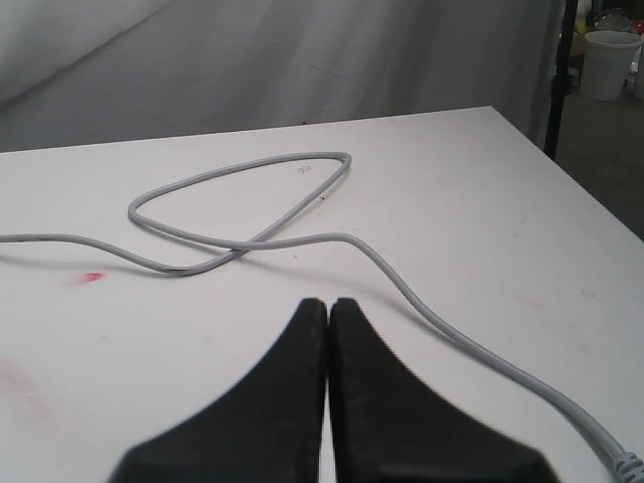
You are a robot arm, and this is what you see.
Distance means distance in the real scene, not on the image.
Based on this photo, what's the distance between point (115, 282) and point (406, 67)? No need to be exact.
~69 centimetres
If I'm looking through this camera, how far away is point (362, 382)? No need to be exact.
~8 centimetres
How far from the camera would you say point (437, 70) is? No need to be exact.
~94 centimetres
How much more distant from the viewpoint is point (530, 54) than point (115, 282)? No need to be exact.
~54 centimetres
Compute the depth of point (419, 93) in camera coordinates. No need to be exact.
~96 centimetres
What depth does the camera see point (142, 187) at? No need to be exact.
~54 centimetres
